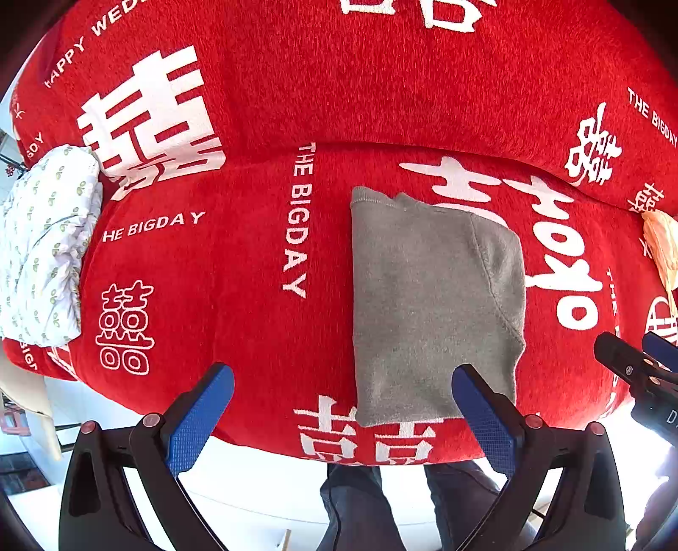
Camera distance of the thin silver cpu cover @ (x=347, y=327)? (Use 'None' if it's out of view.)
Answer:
None
Which is nearer in depth, the point at (x=256, y=127) or the point at (x=436, y=414)?
Answer:
The point at (x=436, y=414)
At which pixel can you see the red sofa cover, and how far away, in cm? (Use 'None' if it's out of view.)
Answer:
(x=212, y=275), 40.2 centimeters
I want to know how far the grey garment @ (x=429, y=304) is from the camera. (Use 'None' if it's out of view.)
Answer:
25.3 centimeters
